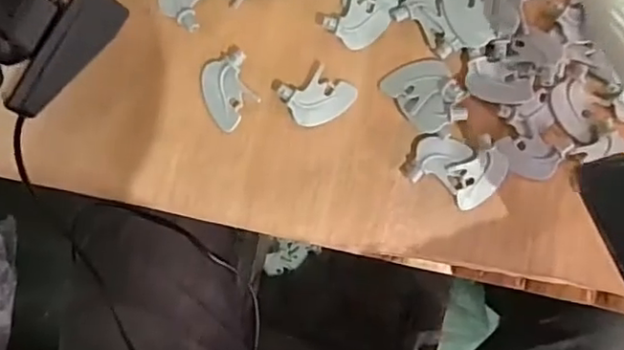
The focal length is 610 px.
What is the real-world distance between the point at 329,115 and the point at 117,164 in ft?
0.454

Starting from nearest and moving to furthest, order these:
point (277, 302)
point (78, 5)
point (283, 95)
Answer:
point (78, 5) < point (283, 95) < point (277, 302)

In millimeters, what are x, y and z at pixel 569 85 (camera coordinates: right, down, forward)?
(168, -58, 396)

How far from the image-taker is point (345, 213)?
15.58 inches

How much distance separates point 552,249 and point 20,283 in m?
0.879

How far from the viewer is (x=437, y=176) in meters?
0.395

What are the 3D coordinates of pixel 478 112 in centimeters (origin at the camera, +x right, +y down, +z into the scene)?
(10.8, -4.1, 39.7)

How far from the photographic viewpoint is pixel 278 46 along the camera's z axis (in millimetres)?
392

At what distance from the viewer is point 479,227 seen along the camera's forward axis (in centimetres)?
40.0

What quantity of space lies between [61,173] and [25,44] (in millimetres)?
123

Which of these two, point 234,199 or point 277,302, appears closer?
point 234,199

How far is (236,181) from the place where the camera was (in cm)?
39.2

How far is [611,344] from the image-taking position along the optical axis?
0.488 meters

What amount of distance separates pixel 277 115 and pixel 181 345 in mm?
207

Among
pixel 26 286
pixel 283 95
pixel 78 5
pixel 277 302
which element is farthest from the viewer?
pixel 26 286

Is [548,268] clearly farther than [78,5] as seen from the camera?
Yes

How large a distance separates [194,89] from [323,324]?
452 mm

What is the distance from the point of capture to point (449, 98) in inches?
15.04

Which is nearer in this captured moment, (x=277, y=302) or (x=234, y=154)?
(x=234, y=154)

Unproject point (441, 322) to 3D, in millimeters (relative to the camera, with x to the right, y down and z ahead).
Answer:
(143, 163, 668)

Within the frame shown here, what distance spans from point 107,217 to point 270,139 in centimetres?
16.8

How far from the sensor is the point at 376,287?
77.5 cm

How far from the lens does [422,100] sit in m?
0.386
